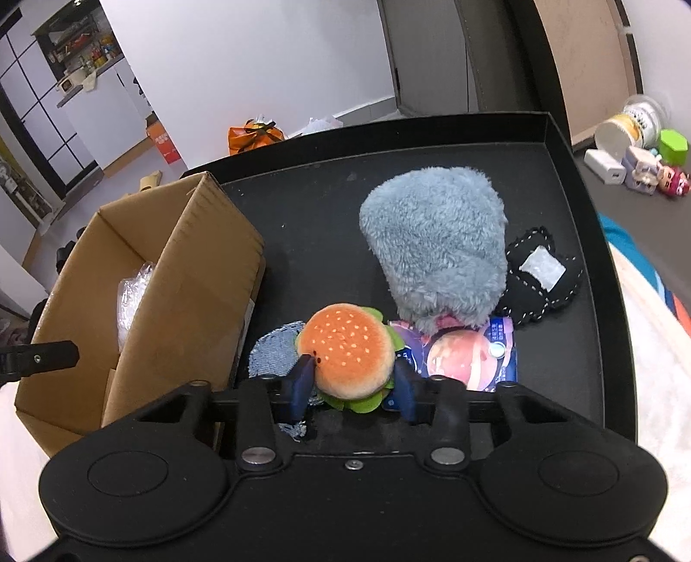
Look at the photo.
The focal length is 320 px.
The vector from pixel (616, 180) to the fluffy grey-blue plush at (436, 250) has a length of 318 mm.
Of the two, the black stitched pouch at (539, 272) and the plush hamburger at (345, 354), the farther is the black stitched pouch.
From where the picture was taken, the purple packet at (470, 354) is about 160 mm away.
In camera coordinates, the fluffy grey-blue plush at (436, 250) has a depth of 145 mm.
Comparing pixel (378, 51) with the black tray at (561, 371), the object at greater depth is pixel (378, 51).
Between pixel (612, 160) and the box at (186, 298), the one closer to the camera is the box at (186, 298).
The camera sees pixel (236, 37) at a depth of 801 mm.
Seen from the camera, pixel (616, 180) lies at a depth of 271 mm.
